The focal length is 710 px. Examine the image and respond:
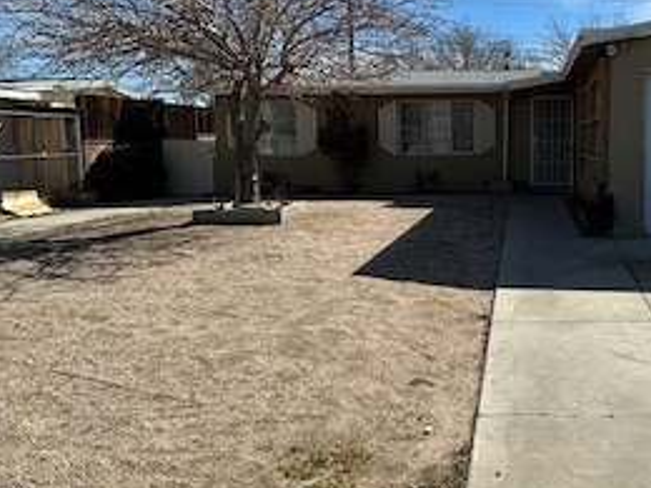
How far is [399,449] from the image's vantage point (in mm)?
3625

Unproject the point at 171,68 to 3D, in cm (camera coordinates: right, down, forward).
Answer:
(-208, -257, 1114)

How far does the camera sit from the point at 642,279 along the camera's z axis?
6.72m

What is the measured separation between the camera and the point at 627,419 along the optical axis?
11.8 feet

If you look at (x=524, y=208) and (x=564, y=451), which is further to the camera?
(x=524, y=208)

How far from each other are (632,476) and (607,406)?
82 centimetres

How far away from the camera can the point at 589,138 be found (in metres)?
11.8

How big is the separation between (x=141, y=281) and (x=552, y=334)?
434cm

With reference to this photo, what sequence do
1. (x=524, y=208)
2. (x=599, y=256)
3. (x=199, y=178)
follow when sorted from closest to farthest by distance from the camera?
(x=599, y=256) → (x=524, y=208) → (x=199, y=178)

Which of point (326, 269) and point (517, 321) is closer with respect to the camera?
point (517, 321)

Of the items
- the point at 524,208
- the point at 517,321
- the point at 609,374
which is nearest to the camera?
the point at 609,374

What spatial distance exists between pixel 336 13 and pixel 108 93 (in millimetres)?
9877

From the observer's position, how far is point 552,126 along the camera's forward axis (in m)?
15.4

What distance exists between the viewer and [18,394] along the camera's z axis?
488 centimetres

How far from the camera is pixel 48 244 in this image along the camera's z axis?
10827 millimetres

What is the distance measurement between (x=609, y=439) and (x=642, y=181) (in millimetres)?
6322

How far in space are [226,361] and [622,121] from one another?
6172 millimetres

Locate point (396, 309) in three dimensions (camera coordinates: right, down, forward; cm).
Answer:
(66, 56, 625)

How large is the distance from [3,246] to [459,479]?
893 cm

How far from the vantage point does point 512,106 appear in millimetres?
15541

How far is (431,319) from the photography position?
19.4 feet

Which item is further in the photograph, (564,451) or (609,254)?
(609,254)

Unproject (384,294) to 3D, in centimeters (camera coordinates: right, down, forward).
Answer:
(60, 46, 679)
